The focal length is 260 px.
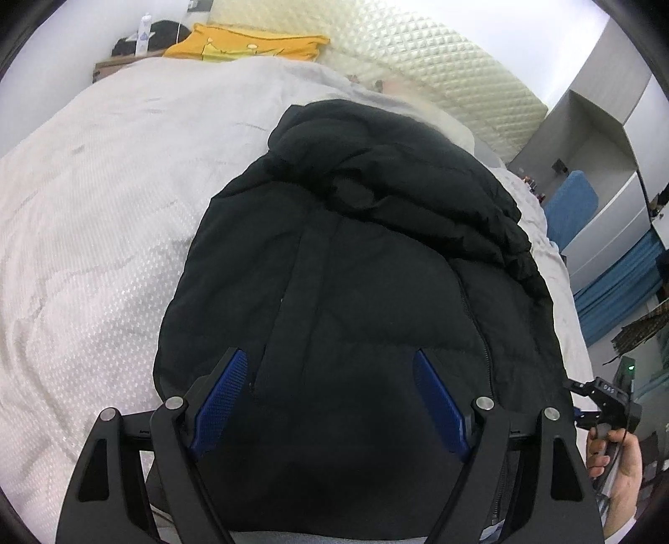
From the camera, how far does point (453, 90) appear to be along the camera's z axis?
33.84 inches

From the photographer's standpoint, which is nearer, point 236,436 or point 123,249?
point 236,436

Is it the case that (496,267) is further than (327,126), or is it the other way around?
(496,267)

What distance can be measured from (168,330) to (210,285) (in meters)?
0.048

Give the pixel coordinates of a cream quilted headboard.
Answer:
(418,63)

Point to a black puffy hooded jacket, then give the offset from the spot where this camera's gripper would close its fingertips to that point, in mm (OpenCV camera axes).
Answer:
[356, 251], offset (26, -62, 115)

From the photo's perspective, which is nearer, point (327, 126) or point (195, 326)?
point (195, 326)

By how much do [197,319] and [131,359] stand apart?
6.5cm

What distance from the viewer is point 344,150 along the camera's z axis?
248 millimetres

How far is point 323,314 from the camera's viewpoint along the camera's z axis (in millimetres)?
191

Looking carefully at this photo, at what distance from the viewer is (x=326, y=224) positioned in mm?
259

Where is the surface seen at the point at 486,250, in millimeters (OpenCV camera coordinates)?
(223, -42, 316)

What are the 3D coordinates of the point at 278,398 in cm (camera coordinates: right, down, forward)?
(-3.0, 6.9, 13.7)

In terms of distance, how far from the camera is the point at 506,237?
0.322 metres

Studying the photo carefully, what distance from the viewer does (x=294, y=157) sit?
24.7 cm

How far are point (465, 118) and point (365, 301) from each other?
4.212 feet

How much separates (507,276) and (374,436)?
0.364m

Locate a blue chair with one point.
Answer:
[573,205]

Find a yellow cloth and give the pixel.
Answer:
[251,42]

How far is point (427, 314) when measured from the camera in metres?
0.215

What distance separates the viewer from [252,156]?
1.109 ft
